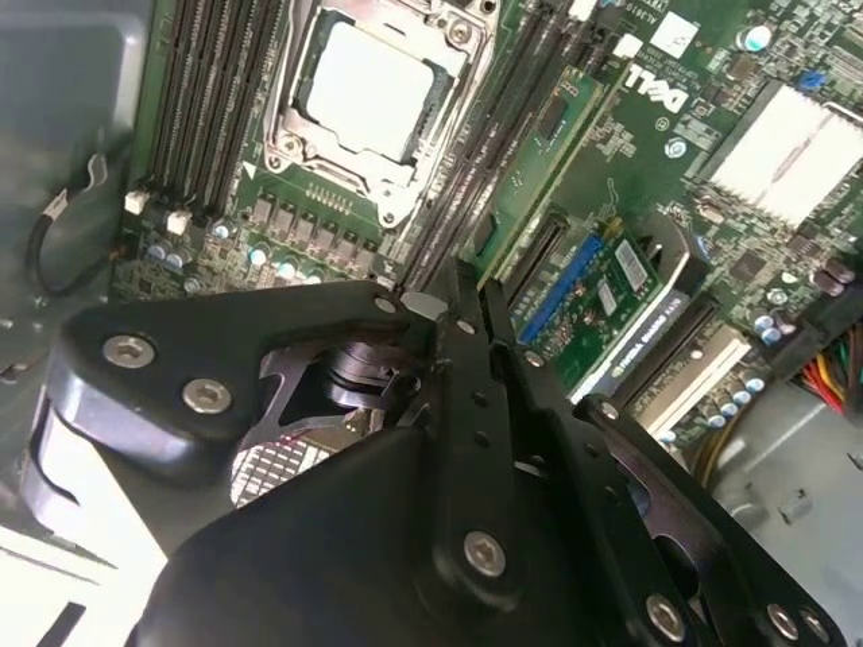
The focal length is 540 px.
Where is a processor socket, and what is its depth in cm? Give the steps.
Pixel: (382, 74)
Edges: (280, 76), (461, 119)
Size in pixels = √((461 − 280)² + (119 − 76)²) = 186 px
Actual size ≈ 7.5 cm
Distance = focal length × actual size ÷ size in pixels = 540 × 7.5 ÷ 186 = 21.8 cm
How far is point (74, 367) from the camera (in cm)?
6.8
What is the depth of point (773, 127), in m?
0.198
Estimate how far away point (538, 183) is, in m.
0.154
